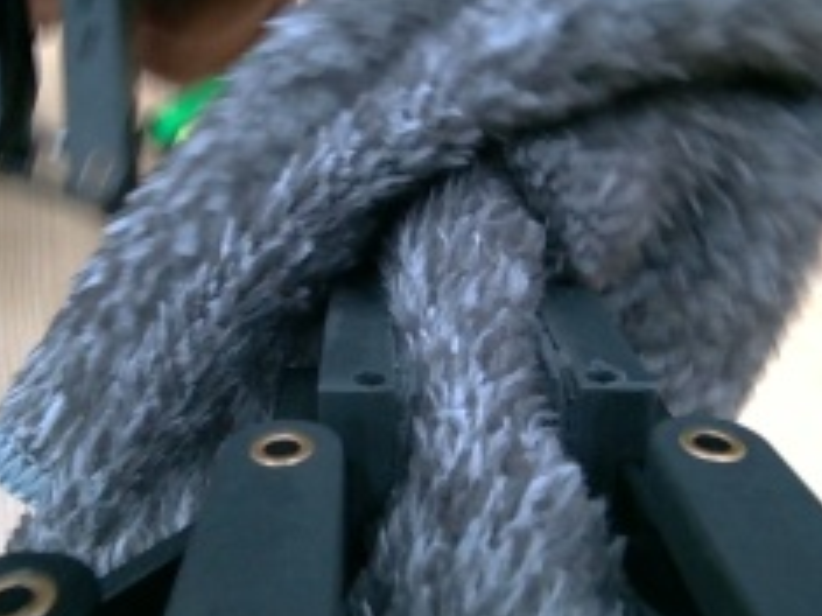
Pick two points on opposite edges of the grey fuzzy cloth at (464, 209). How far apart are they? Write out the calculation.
Real size ≈ 7.2 cm
Opposite edges: (217, 104), (773, 341)
Size in the image = √((773 - 217)² + (341 - 104)²) = 604 px
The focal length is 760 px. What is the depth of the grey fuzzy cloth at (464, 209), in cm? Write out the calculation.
Depth = focal length · real size / size in the image = 760 · 7.2 / 604 = 9.1 cm
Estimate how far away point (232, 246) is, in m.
0.079
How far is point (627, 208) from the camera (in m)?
0.086
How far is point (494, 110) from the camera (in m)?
0.080
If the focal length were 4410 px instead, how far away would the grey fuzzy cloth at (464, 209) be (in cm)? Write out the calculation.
Depth = focal length · real size / size in the image = 4410 · 7.2 / 604 = 52.6 cm
